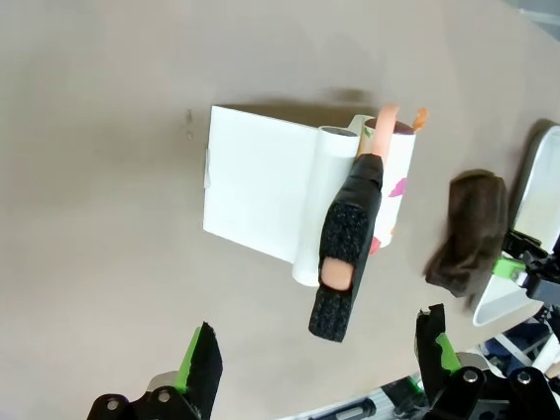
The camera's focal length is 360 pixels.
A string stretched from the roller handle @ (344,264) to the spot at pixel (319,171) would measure 0.071 meters.
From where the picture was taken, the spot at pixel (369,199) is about 0.159 meters away.
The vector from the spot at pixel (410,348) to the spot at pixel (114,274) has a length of 0.456 meters.
